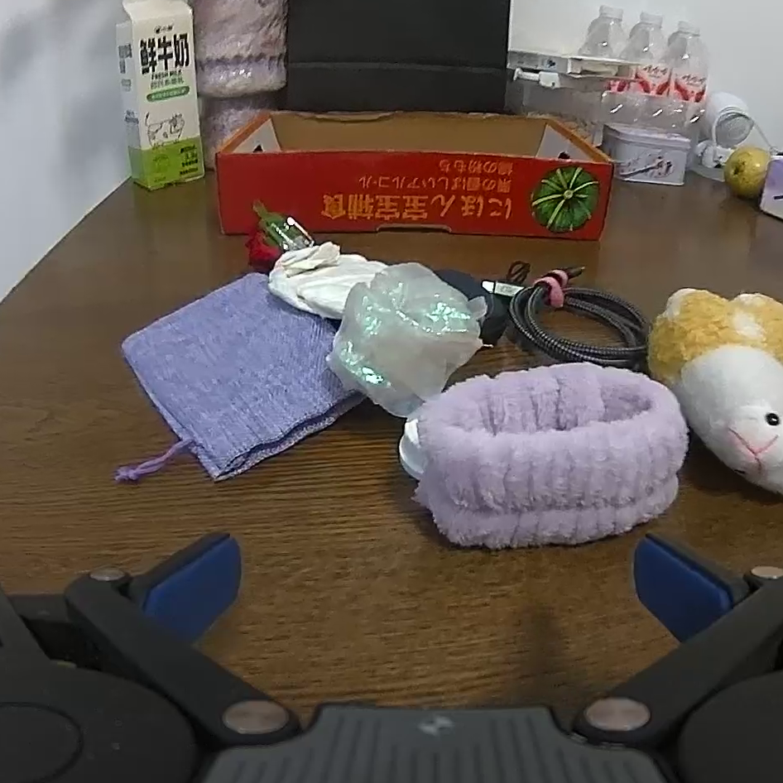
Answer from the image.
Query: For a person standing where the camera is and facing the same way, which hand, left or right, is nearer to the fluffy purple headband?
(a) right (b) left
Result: a
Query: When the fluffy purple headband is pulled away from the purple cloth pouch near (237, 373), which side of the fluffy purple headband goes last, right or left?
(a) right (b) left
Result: b
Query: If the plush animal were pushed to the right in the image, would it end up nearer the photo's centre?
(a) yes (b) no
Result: b
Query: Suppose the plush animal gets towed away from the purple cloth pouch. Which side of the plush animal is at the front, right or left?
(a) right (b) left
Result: a
